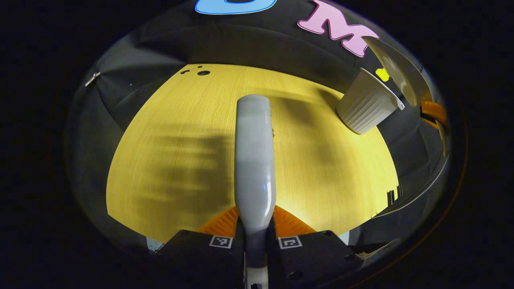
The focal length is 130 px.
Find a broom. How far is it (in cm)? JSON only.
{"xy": [253, 156], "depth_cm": 11.5}
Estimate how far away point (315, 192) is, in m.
0.254
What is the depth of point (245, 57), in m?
0.480
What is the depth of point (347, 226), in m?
0.207
